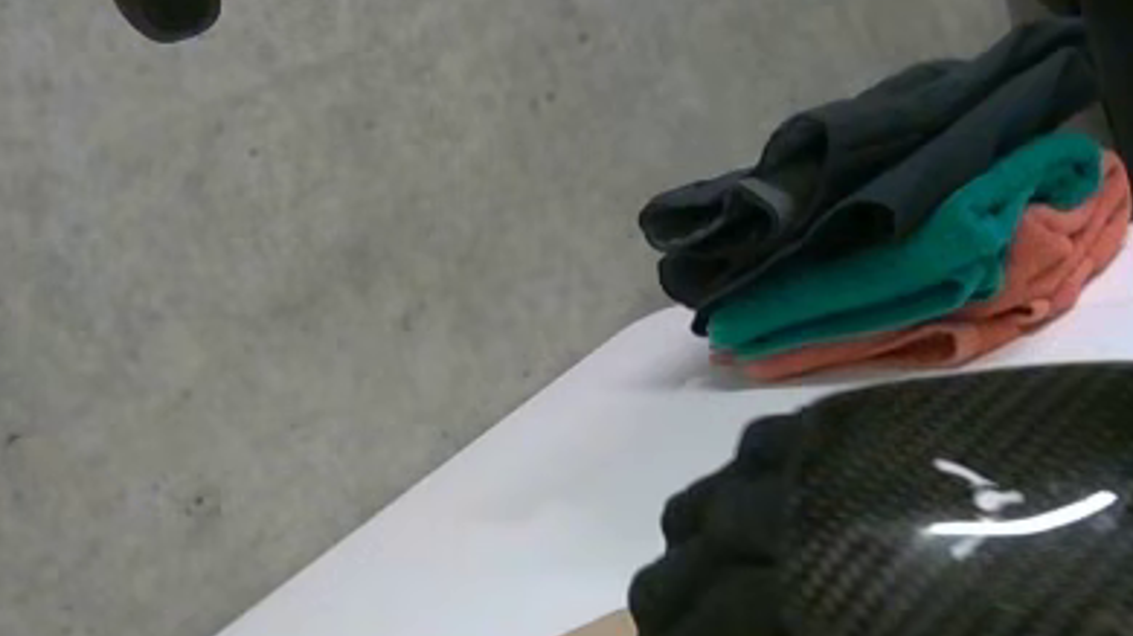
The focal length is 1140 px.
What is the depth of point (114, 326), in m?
0.695
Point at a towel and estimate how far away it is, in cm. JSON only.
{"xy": [1064, 248], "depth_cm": 62.6}
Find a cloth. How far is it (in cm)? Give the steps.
Pixel: (858, 169)
Edges: (846, 99), (909, 233)
Apparent size = sqrt((909 - 846)^2 + (233 - 99)^2) = 148 px
Real size: about 7.8 cm
Distance = focal length * real size / apparent size = 1140 * 7.8 / 148 = 60.1 cm
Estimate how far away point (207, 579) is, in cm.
71.7
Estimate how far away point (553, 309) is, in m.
0.956
